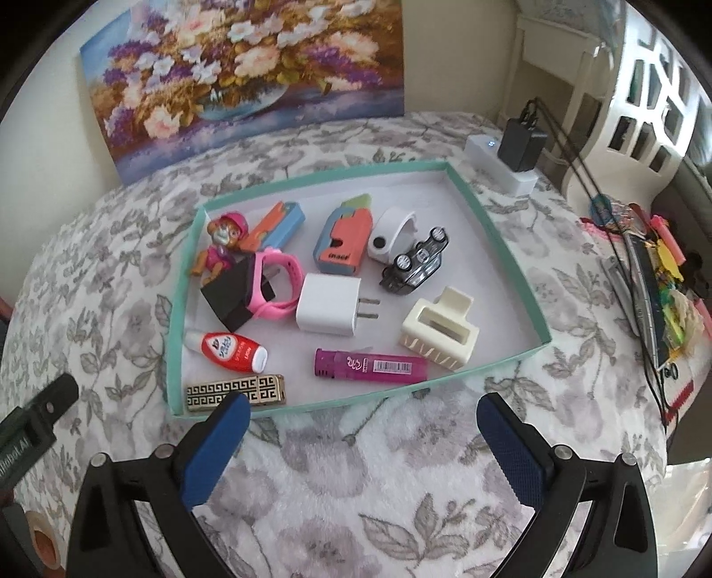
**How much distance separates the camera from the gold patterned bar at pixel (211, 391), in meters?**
0.178 m

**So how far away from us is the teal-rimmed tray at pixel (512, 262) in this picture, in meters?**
0.212 m

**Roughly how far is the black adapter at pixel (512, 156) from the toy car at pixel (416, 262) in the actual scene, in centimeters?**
22.9 cm

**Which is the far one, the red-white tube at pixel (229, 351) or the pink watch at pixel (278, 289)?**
the pink watch

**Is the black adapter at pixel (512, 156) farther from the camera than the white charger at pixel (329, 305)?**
yep

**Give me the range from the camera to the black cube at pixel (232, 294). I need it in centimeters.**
20.0 cm

